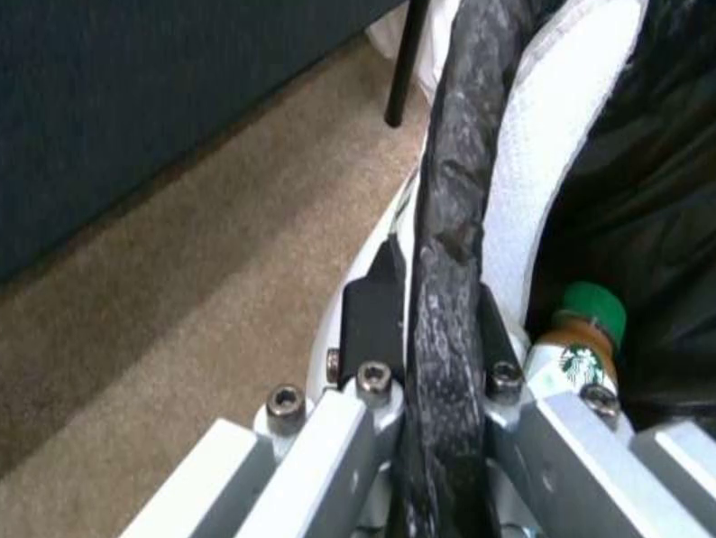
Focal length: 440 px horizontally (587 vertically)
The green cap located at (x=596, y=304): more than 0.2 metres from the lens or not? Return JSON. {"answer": true}
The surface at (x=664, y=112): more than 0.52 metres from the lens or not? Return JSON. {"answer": false}
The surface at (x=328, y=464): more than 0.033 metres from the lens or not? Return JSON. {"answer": true}
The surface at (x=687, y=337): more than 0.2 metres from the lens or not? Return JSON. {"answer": true}
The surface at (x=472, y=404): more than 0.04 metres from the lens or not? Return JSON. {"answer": true}
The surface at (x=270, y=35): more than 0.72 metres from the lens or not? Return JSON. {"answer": false}
